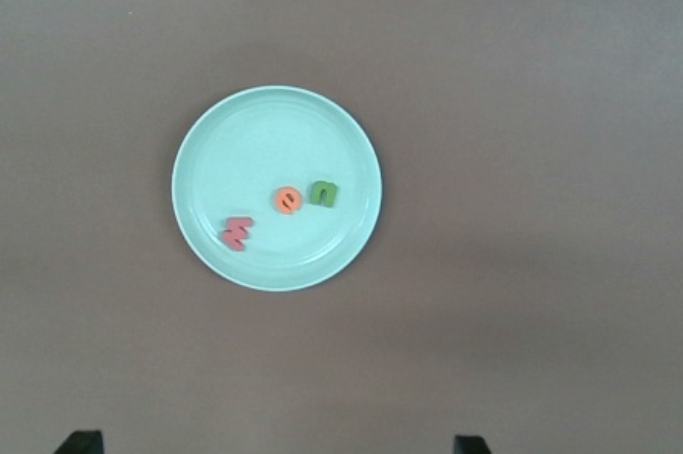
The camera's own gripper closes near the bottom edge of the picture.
**Starting from the current fingertip position, how should the arm move in the gripper frame to reach the round mint-green plate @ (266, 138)? Use a full sentence.**
The arm brings its fingertips to the round mint-green plate by translating the gripper 3.9cm to the left, 10.2cm up and 42.0cm forward.

